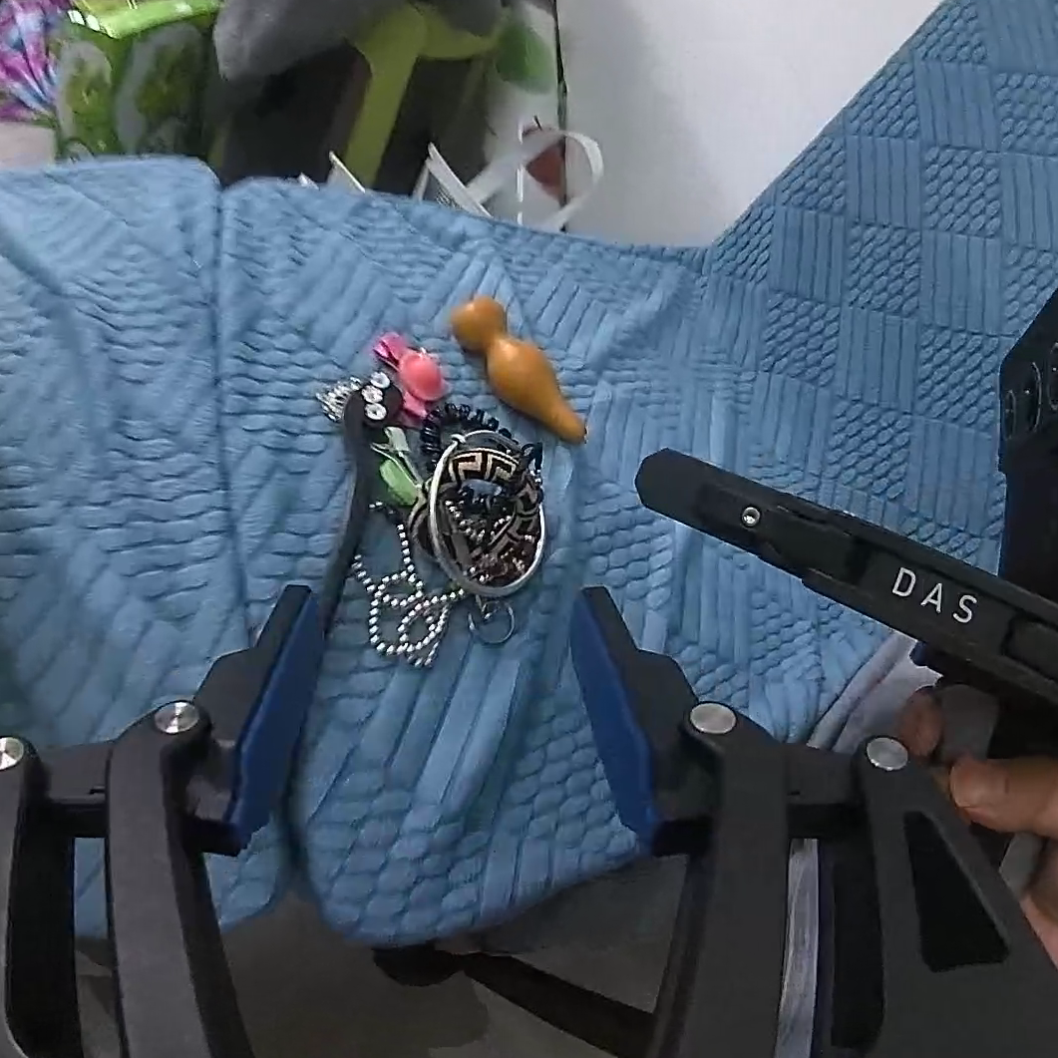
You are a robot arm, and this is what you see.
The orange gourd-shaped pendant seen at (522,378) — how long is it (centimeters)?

8.6cm.

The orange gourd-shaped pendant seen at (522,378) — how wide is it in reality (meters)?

0.030m.

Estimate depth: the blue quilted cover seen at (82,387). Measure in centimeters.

21.6cm.

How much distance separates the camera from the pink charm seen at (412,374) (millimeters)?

268mm.

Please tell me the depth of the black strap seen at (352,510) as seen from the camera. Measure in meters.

0.224m.

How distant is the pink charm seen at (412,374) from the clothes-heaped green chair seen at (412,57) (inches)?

18.1in.

